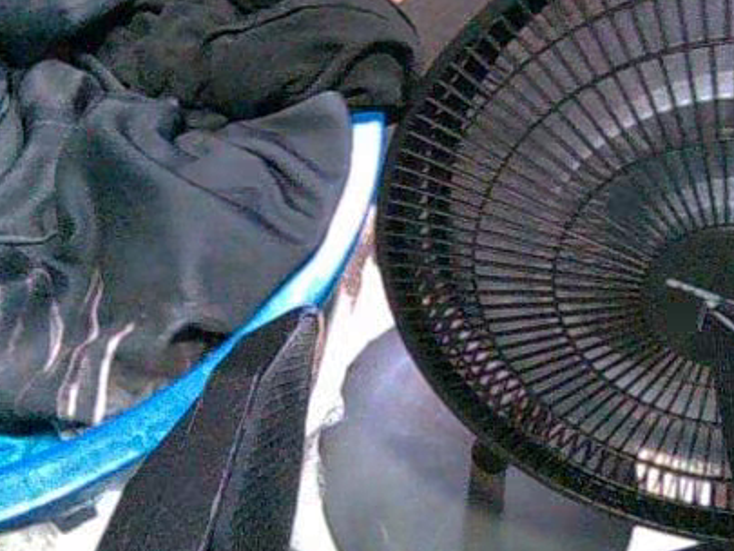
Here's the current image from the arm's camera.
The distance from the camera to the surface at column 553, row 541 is 71 centimeters.
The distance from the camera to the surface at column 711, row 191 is 27 centimeters.
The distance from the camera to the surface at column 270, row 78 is 25 centimeters.
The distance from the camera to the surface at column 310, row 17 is 26 centimeters.
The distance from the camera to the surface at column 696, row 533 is 37 centimeters.
